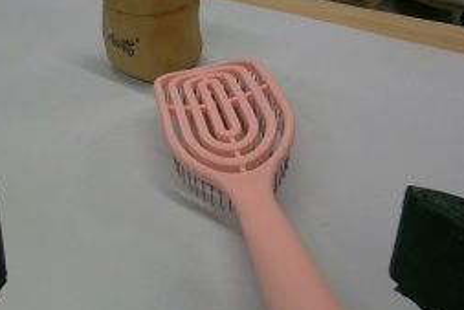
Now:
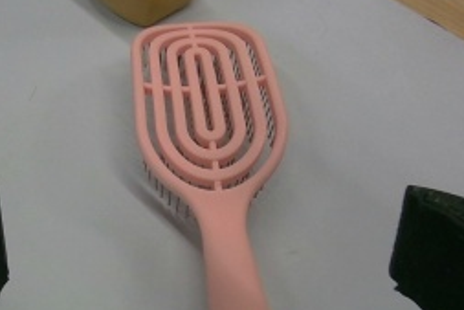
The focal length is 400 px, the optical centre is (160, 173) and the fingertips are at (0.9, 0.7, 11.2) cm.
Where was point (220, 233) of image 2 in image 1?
[252, 205]
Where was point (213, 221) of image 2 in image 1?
[244, 196]
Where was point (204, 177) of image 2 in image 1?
[229, 163]
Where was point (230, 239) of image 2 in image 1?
[261, 205]
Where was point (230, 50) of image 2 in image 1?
[235, 77]
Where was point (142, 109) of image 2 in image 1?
[169, 124]
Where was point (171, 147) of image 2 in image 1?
[198, 146]
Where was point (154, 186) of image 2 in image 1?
[189, 187]
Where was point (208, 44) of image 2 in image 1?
[216, 76]
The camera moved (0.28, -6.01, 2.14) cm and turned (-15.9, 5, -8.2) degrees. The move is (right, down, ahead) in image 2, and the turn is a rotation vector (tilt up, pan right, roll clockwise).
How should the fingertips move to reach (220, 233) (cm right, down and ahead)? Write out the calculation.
Match in image 1: (252, 205)
Lens distortion: small
With the camera's turn undone = (252, 205) rotated by (15.9, -5, 8.2) degrees = (219, 104)
Shift in y = 104 - 233 = -129 px
Pixels from centre = 104 - 173 = -69 px
Depth = (focal length * move down - pixels from centre * move ahead) / shift = (400 * (-6.01) - (-69) * 2.14) / (-129) = (-2404 - (-147.66)) / (-129) = -2256.34 / (-129) = 17.5 cm
Right of the camera = (x - centre x) * depth / focal length = (220 - 160) * 17.5 / 400 = 2.6 cm
Down from the camera = (y - centre y) * depth / focal length = (233 - 173) * 17.5 / 400 = 2.6 cm
From the fingertips = (right, down, depth) - fingertips = (2.6, 2.6, 17.5) - (0.9, 0.7, 11.2) = (1.7, 1.9, 6.3) cm
If I closed now, would that point be between the fingertips? no
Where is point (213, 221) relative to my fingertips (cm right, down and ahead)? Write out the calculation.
Match in image 1: (244, 196)
Lens distortion: small
With the camera's turn undone = (244, 196) rotated by (15.9, -5, 8.2) degrees = (213, 94)
Shift in y = 94 - 221 = -127 px
Pixels from centre = 94 - 173 = -79 px
Depth = (focal length * move down - pixels from centre * move ahead) / shift = (400 * (-6.01) - (-79) * 2.14) / (-127) = (-2404 - (-169.06)) / (-127) = -2234.94 / (-127) = 17.6 cm
Right of the camera = (x - centre x) * depth / focal length = (213 - 160) * 17.6 / 400 = 2.3 cm
Down from the camera = (y - centre y) * depth / focal length = (221 - 173) * 17.6 / 400 = 2.1 cm
From the fingertips = (right, down, depth) - fingertips = (2.3, 2.1, 17.6) - (0.9, 0.7, 11.2) = (1.4, 1.4, 6.4) cm
If I closed now, would that point be between the fingertips? no
